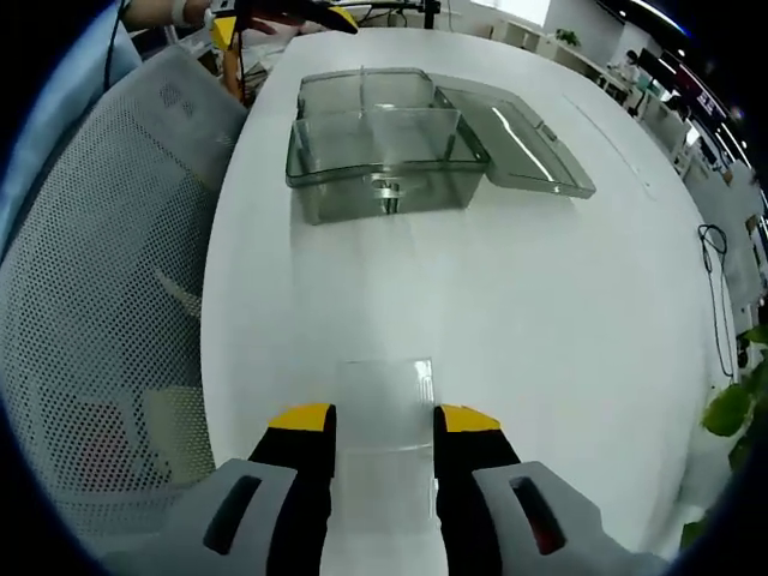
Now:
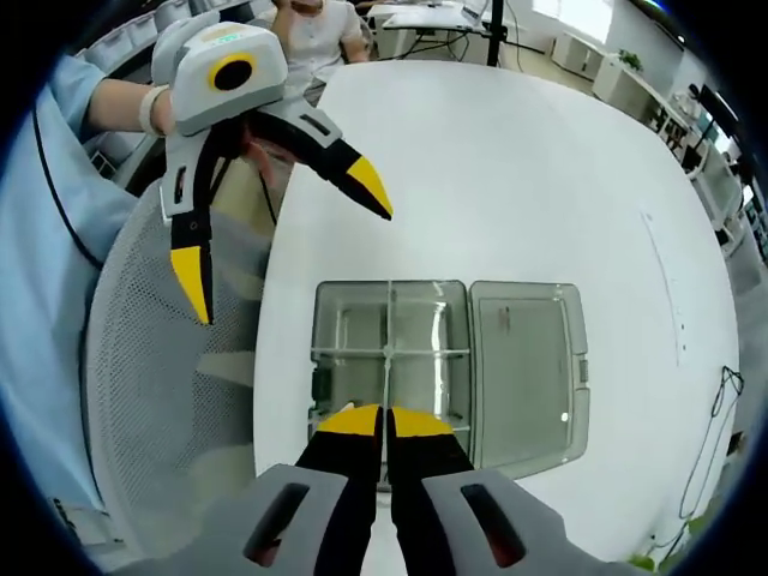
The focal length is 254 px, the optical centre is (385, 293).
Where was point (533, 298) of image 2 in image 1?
[480, 94]
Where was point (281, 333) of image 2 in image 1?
[258, 144]
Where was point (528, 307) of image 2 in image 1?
[478, 97]
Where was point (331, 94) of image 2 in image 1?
[292, 48]
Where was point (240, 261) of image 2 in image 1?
[223, 115]
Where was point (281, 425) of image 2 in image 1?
[248, 210]
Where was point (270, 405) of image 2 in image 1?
[238, 196]
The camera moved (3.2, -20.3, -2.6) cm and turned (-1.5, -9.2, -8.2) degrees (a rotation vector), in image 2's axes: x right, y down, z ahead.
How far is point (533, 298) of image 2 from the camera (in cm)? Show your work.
Same point in image 1: (480, 94)
Lens distortion: too large to triangulate
Estimated depth ≈ 19.4 cm
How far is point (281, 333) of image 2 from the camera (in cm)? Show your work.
Same point in image 1: (258, 144)
Lens distortion: too large to triangulate
Estimated depth ≈ 23.1 cm
